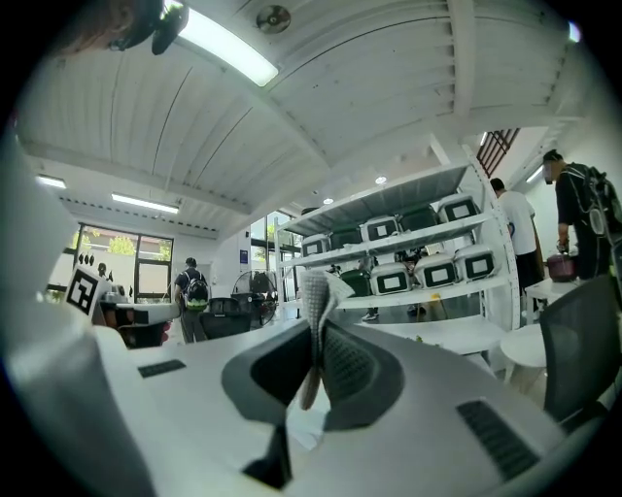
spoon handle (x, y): no spoon handle in this image
